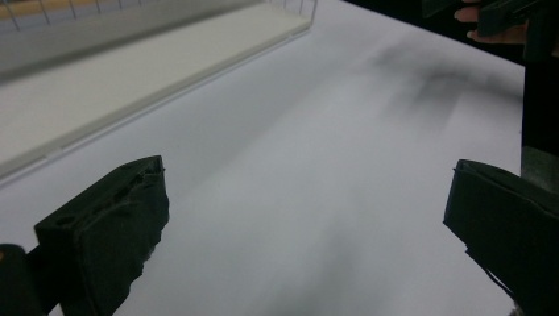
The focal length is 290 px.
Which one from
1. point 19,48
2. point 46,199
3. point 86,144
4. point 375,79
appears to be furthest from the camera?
point 375,79

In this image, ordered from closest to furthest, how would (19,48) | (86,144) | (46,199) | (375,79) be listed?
(46,199), (86,144), (19,48), (375,79)

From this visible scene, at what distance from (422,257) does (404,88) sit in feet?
0.679

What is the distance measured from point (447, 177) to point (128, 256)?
23.5 centimetres

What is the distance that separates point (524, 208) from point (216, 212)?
14.9 cm

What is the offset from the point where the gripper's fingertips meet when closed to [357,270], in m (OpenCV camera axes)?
(0.035, 0.057, 0.049)

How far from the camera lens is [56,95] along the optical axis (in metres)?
0.211

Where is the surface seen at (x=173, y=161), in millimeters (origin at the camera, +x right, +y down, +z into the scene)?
(-75, 2, 201)

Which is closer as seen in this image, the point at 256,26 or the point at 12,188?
the point at 12,188

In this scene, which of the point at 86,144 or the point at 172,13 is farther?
the point at 172,13

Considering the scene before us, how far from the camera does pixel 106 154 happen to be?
7.74 inches

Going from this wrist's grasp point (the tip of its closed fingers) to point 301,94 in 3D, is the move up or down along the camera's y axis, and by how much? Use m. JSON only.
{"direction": "up", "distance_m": 0.071}

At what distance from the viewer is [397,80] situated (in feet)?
1.083

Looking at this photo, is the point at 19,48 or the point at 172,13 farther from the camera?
the point at 172,13

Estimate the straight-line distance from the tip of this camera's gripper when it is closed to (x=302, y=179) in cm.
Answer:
9.2

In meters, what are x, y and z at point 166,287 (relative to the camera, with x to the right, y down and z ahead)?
(-0.056, 0.065, 0.142)

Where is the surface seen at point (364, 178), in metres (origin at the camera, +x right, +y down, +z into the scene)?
(0.063, 0.015, 0.214)

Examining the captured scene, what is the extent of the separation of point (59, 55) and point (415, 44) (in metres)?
0.434

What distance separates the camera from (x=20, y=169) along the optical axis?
6.83 inches

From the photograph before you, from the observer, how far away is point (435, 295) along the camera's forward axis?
15.8 cm

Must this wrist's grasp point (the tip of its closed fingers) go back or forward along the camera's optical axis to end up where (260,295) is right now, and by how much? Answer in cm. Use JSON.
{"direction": "forward", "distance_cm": 3.3}

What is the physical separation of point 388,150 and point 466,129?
0.332 ft

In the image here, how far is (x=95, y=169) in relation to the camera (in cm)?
18.7

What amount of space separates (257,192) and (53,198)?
0.400 feet

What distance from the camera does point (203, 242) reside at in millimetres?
162

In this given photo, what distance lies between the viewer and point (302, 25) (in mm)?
374

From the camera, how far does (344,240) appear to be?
0.576 feet
